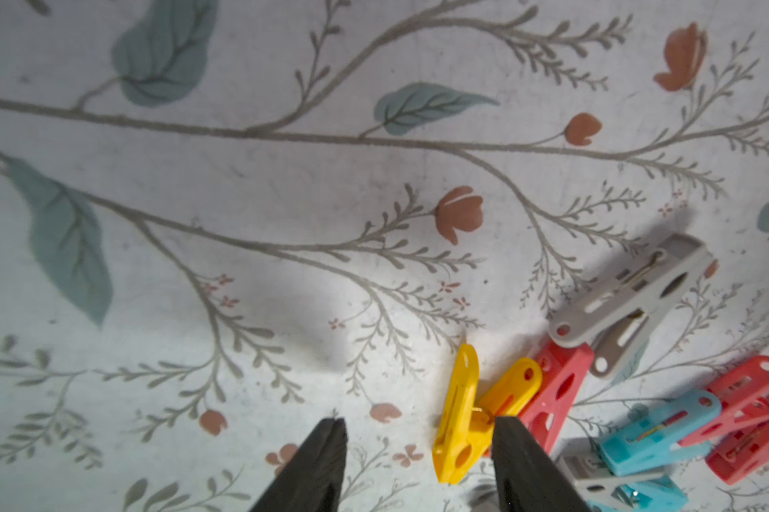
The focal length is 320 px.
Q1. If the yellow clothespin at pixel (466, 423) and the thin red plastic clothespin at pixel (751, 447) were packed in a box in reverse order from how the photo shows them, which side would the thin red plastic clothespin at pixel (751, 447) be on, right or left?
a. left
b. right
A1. a

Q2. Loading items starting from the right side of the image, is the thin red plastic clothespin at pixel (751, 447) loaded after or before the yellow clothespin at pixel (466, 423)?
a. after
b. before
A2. b

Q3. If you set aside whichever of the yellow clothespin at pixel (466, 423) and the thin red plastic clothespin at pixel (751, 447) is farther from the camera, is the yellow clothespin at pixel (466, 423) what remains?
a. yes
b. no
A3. a

